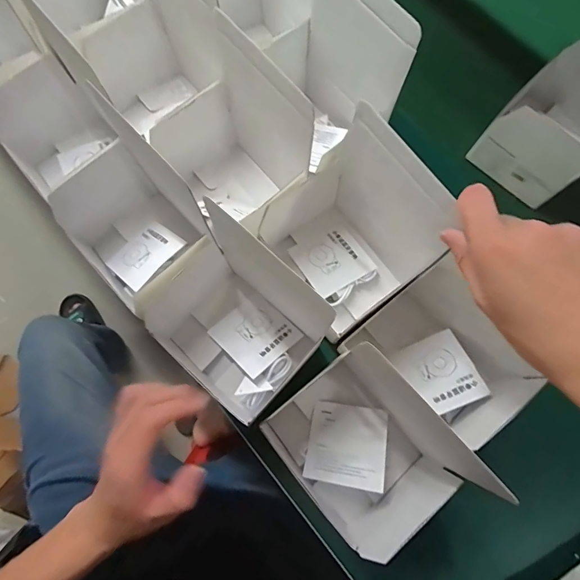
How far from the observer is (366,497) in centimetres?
42.7

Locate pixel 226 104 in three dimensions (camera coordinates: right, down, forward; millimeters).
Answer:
(-74, -218, 459)

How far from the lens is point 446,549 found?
0.429m

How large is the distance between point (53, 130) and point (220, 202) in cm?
24.8

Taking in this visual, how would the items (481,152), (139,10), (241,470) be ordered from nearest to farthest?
(139,10), (481,152), (241,470)

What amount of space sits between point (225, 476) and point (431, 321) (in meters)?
0.379

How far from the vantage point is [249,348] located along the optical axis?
17.46 inches

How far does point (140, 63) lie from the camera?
20.22 inches

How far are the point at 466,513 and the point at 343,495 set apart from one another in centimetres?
14.0

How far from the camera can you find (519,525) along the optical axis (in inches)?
16.64

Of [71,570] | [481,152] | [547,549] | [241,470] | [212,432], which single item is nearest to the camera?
[71,570]

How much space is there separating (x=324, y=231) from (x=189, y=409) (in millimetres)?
274

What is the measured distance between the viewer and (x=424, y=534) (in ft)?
1.423

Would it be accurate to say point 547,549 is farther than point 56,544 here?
Yes

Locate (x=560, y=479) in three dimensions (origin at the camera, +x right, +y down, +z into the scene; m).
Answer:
(0.297, 0.208, 0.430)

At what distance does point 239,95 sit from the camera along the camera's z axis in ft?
1.416

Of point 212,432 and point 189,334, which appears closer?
point 189,334

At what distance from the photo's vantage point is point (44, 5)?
1.649 feet

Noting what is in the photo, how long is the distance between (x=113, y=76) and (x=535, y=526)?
0.718 m

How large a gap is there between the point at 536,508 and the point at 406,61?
1.581 ft

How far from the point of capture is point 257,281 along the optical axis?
1.537 ft

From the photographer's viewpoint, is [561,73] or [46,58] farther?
[561,73]

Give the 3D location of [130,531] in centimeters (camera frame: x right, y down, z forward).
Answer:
(-13.9, 21.0, 34.0)
